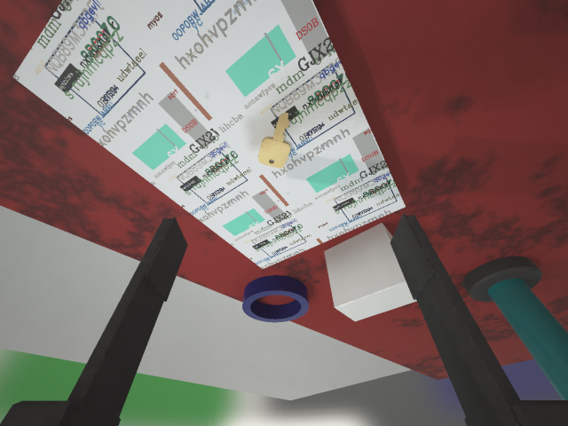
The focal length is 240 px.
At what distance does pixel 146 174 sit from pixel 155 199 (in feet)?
0.199

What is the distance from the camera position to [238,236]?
9.56 inches

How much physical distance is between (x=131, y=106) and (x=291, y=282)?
0.892 ft

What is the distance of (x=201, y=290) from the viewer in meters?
2.098

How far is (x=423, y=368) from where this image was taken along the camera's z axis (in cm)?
66.3

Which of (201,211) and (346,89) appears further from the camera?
(201,211)

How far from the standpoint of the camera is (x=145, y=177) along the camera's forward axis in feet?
0.634

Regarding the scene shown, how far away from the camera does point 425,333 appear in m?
0.496

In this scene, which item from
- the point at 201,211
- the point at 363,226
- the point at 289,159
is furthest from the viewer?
the point at 363,226

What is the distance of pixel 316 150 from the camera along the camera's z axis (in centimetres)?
18.1

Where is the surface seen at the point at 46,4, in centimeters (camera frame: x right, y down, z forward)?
(-14.3, -12.6, 14.4)

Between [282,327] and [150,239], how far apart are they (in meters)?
2.659

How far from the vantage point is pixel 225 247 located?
29.8cm

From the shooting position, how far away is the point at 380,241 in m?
0.261

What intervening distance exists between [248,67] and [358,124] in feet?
0.268

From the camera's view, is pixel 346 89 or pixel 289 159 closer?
pixel 346 89

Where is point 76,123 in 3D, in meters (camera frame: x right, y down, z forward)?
(-0.141, -0.061, 0.163)
